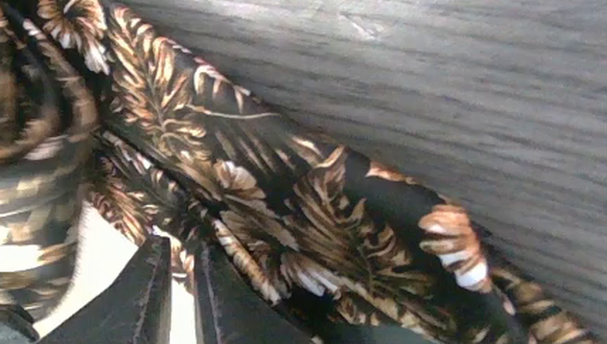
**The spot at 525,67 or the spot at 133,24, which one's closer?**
the spot at 525,67

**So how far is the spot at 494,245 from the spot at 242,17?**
5.4 cm

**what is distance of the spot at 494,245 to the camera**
10.1 cm

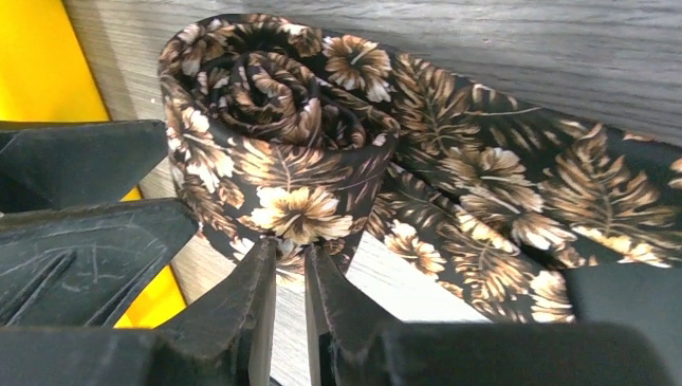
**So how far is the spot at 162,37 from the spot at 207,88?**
9.7 cm

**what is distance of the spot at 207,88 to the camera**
13.0 cm

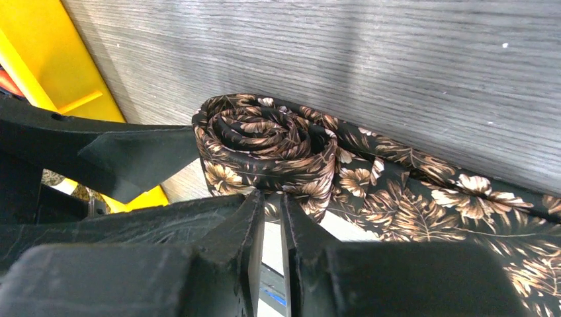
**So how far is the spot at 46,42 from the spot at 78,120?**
13.1 cm

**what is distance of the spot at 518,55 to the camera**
8.1 cm

